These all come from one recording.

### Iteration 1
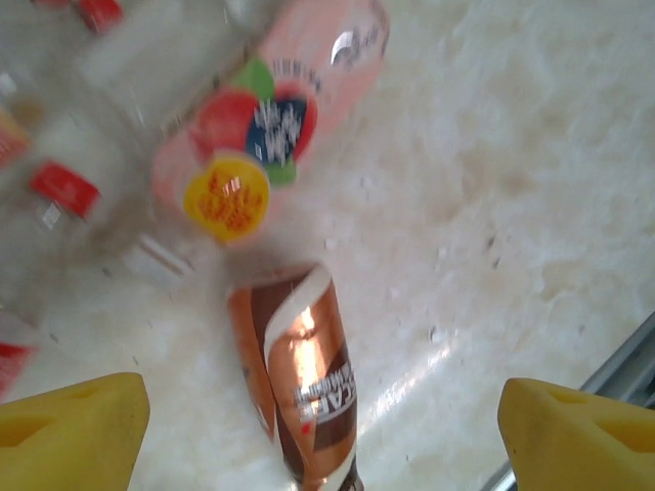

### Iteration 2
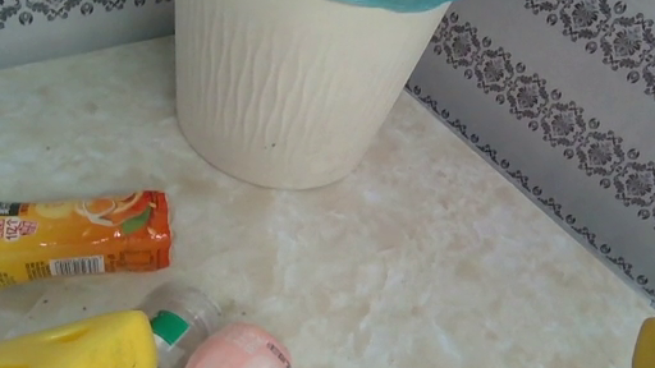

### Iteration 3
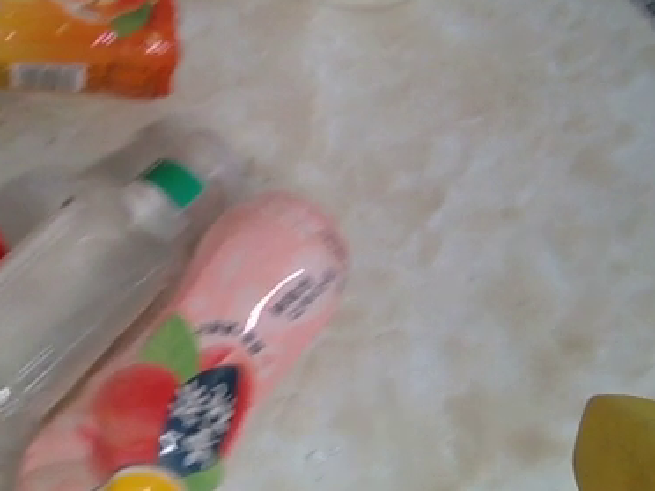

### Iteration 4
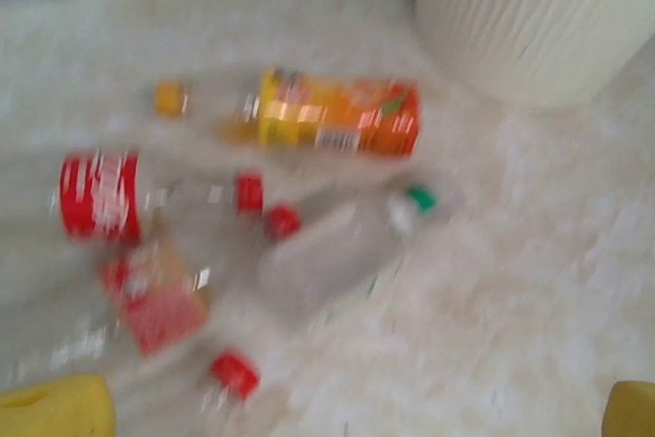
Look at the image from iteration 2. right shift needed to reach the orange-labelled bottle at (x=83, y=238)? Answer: Nope.
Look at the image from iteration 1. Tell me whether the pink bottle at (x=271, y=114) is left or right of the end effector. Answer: Left.
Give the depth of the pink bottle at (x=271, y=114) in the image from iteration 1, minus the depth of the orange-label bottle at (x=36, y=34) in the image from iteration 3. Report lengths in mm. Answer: -113 mm.
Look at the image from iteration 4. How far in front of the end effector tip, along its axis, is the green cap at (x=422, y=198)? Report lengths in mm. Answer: 275 mm.
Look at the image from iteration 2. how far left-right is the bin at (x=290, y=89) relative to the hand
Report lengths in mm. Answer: 85 mm to the left.
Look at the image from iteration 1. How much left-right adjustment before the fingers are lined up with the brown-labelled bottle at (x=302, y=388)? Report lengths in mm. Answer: 10 mm to the left.
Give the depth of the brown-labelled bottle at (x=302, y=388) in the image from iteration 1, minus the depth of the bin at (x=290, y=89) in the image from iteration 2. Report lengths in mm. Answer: -215 mm.
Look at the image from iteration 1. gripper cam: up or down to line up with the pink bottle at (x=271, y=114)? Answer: Up.
